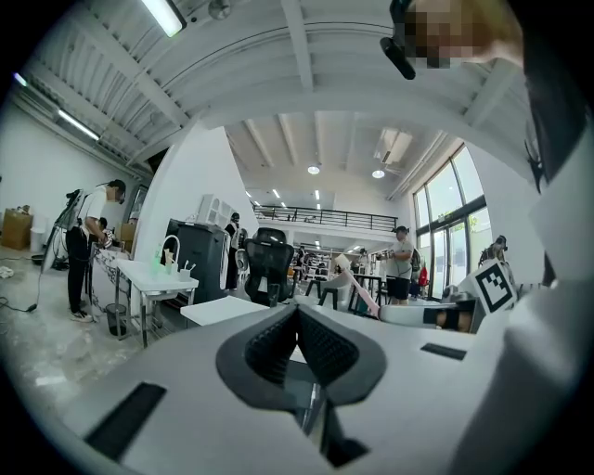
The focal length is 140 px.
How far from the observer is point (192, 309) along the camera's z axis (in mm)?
557

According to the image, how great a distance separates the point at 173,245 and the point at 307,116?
6.009 metres

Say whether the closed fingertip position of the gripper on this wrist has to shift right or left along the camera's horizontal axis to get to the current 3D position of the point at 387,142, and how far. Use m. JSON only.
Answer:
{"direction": "right", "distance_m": 3.065}

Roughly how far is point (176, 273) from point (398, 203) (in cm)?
785.6

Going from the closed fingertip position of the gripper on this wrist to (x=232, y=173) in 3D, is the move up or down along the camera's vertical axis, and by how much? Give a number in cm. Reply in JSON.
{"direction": "up", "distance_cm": 184.0}

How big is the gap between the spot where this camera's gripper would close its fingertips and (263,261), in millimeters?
1365

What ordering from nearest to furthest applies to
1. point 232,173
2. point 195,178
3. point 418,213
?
1. point 195,178
2. point 232,173
3. point 418,213

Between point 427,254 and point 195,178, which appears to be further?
point 427,254

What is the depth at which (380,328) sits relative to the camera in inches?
2.35

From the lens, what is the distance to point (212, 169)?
268.5cm

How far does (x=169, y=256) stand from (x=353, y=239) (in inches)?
256.73

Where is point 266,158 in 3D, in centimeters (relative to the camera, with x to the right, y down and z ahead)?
(-149.4, -402.3, 644.5)

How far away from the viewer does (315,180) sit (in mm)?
6896

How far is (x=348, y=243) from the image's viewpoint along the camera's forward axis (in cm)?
648.6

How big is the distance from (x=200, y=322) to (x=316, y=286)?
1264 mm

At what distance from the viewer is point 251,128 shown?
4.748 meters

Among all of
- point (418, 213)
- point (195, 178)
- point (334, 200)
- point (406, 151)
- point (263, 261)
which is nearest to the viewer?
point (263, 261)

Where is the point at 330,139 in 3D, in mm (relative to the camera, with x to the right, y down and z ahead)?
(1452, -4162, 5143)

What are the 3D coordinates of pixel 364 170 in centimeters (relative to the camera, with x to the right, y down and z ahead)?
(330.6, -330.6, 608.1)

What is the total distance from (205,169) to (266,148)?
4.701m

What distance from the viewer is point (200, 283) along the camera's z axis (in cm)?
133.6

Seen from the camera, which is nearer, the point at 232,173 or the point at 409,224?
the point at 232,173

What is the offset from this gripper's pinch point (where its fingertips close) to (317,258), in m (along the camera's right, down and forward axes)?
(0.932, 0.856, 5.978)

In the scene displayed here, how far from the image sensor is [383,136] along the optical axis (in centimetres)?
362.5

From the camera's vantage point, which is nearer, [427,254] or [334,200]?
[427,254]

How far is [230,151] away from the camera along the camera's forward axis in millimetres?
3235

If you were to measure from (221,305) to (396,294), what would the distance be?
243.2 centimetres
